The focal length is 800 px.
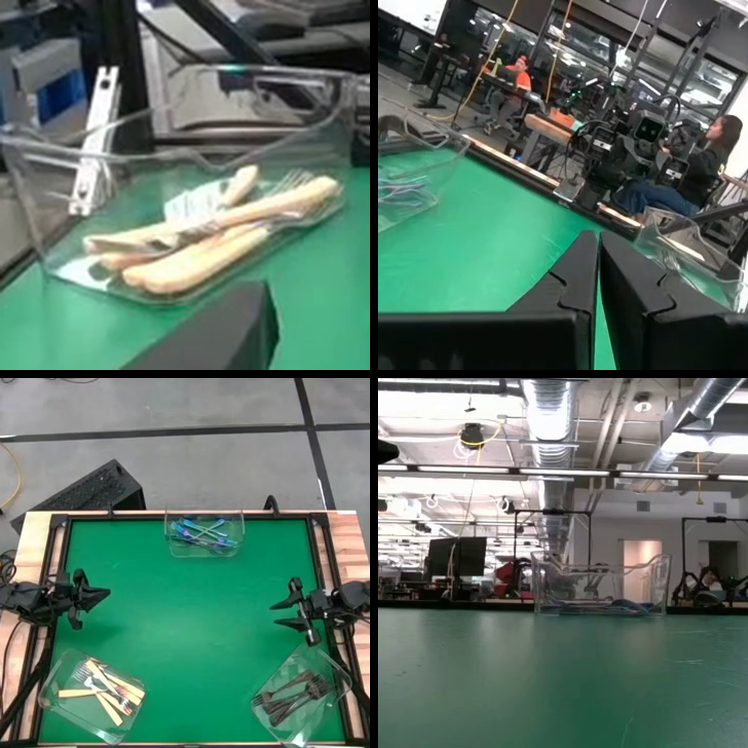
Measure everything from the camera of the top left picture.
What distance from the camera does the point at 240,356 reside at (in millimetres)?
86

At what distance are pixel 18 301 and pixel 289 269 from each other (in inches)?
7.20

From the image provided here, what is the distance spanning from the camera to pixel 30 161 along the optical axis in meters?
0.60

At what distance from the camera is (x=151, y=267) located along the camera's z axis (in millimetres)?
550

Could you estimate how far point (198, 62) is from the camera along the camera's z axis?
2.804 ft

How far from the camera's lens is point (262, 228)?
23.50 inches

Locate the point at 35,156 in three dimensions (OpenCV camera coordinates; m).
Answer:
(-0.104, -0.020, 0.599)

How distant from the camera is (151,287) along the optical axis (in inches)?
20.87

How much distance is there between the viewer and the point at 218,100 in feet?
2.78

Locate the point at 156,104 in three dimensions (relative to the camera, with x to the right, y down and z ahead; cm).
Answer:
(-2.6, -8.2, 84.1)

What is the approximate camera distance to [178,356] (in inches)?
3.26

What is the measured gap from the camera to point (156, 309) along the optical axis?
0.53 m

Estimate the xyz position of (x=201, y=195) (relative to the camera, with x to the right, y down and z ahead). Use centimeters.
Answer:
(1.4, 0.8, 60.0)
